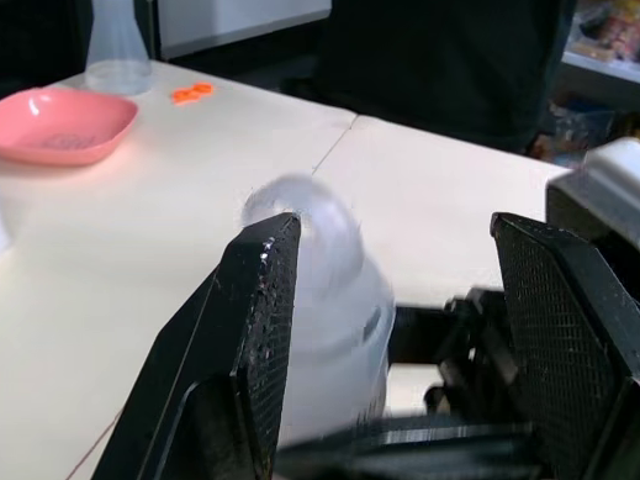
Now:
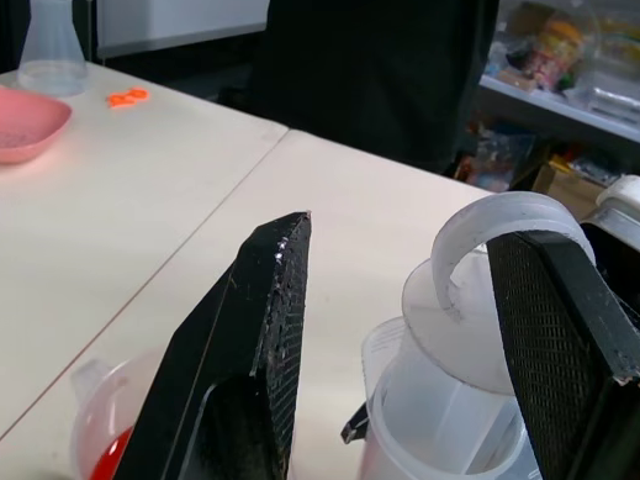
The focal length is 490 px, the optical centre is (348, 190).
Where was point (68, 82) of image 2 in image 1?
[133, 80]
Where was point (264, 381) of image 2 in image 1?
on the gripper
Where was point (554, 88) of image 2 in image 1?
[636, 57]
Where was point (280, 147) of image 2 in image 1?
[349, 134]
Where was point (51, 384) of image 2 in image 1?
hidden
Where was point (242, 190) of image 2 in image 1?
[315, 182]
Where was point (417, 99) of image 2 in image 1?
[494, 75]
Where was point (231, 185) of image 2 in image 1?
[303, 178]
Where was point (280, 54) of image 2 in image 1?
[344, 38]
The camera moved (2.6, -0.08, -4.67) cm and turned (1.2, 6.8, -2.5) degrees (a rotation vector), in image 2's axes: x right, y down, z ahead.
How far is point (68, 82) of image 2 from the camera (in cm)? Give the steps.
Match in image 1: (133, 80)
Lens distortion: small
With the camera's turn undone = (133, 80) rotated by (-1.2, -6.8, 2.5) degrees = (66, 73)
Parallax in y = 73 − 82 = -9 px, too small to triangulate
Depth ≈ 64.7 cm
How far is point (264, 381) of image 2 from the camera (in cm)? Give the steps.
Match in image 1: it moves with the camera, so can't triangulate
Depth ≈ 6.2 cm
